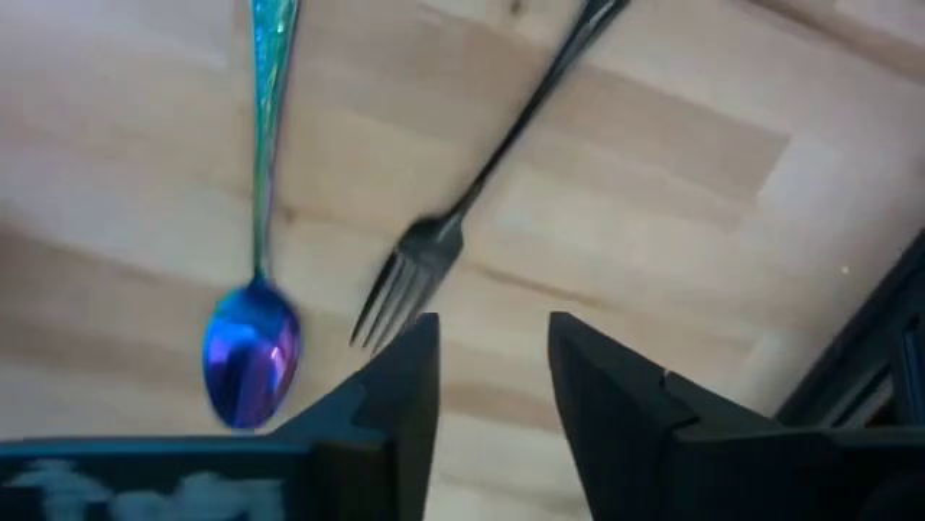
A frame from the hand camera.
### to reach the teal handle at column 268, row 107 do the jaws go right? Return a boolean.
False

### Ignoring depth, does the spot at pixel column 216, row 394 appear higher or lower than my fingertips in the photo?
Lower.

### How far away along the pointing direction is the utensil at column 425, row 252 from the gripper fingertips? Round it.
Roughly 9 cm.

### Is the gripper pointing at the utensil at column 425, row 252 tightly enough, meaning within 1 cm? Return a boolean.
False

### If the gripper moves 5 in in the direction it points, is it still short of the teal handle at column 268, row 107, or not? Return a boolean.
False

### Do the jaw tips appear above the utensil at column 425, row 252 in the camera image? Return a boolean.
False.

